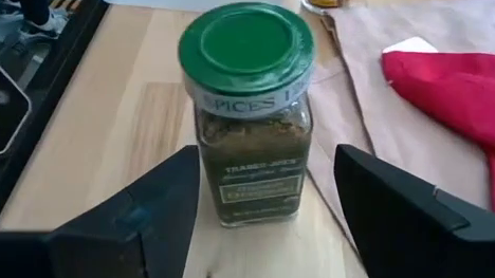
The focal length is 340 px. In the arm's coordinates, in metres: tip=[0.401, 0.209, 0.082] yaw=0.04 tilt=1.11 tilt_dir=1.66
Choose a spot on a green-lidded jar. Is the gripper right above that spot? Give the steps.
Green-lidded jar: pixel (246, 43)
Where the gripper would land: (274, 253)
Error right in the picture: about -0.004 m
Error up in the picture: about 0.028 m
Picture right, in the arm's axes = (cos(yaw), sin(yaw)) = (cos(0.04), sin(0.04)) = (0.999, 0.040)
Picture up, in the arm's axes = (-sin(yaw), cos(yaw)) = (-0.040, 0.999)
Move = error right * picture right + error up * picture up = -0.004 * (0.999, 0.040) + 0.028 * (-0.040, 0.999) = (-0.005, 0.028) m
Goal = tip + move = (0.401, 0.209) + (-0.005, 0.028) = (0.396, 0.237) m
Length of the move = sqrt((-0.005)^2 + 0.028^2) = 0.028 m
Lined up (within 0.02 m)? 0.028 >= 0.02, so no
